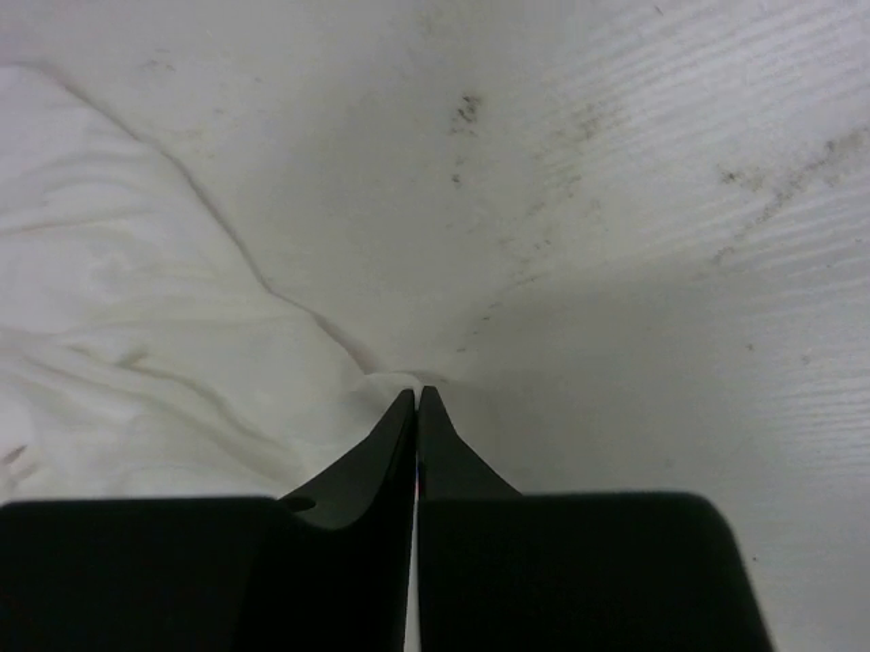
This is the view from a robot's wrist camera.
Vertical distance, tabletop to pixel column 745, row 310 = 0 millimeters
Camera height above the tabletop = 145 millimeters
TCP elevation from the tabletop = 16 millimeters
